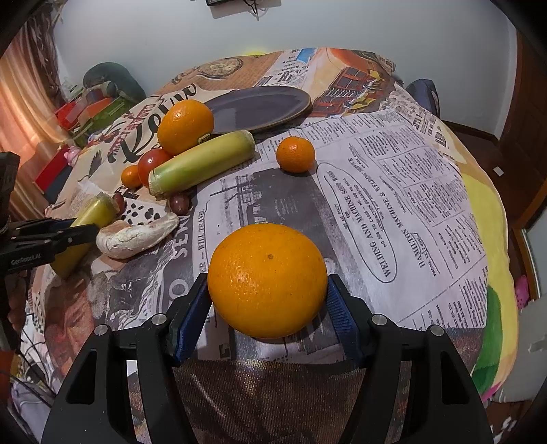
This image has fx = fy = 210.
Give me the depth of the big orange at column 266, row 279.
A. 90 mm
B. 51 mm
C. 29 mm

A

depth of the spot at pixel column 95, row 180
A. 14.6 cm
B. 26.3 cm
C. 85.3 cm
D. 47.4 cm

B

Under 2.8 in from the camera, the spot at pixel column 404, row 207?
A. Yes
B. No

B

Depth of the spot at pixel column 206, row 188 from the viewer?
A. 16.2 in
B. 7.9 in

B

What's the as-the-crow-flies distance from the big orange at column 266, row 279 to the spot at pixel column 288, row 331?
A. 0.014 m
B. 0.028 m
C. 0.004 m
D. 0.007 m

B

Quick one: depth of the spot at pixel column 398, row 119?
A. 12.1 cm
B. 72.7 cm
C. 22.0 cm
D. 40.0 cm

C

